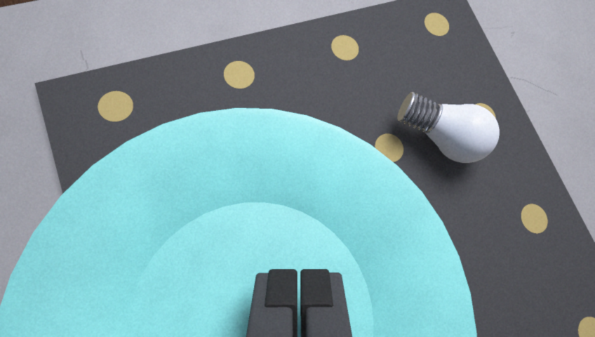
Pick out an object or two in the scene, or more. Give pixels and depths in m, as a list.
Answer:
- bulb (452, 127): 0.157 m
- plate (231, 222): 0.148 m

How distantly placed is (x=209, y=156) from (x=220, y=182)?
0.011m

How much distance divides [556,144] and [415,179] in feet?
0.268

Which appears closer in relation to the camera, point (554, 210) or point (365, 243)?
point (365, 243)

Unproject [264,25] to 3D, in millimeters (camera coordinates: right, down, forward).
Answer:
(-16, -68, 181)

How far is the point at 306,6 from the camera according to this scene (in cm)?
18.8

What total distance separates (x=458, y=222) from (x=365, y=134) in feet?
0.186

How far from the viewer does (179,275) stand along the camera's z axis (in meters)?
0.140

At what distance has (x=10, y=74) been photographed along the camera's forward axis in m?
0.155

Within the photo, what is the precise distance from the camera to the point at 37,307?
12.1 centimetres

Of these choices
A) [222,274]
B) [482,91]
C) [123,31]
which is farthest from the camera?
[482,91]

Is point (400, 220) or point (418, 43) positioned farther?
point (418, 43)

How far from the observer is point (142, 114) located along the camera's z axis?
0.518ft

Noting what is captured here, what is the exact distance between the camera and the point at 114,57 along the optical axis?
0.539ft

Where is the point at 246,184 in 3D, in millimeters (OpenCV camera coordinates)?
(-20, 6, 150)

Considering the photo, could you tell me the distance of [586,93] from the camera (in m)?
0.203

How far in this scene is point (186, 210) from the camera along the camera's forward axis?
0.145 m
